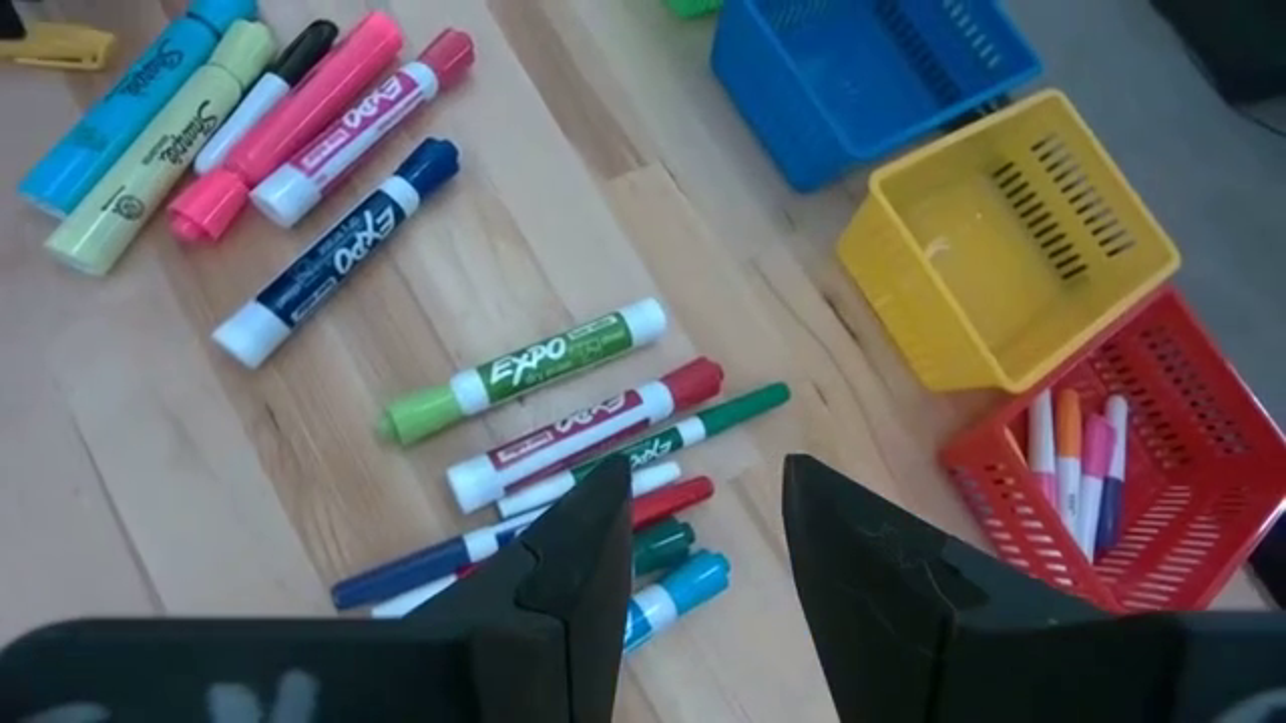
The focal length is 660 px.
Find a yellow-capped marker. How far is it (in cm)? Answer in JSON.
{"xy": [87, 244], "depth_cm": 22.4}
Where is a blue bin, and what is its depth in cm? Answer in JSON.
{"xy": [850, 73], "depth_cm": 37.8}
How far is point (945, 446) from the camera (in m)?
0.324
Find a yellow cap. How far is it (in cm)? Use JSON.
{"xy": [244, 53], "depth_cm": 26.2}
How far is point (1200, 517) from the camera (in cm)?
31.8
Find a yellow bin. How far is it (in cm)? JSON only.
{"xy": [1007, 248], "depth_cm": 37.0}
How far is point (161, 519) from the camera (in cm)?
22.0
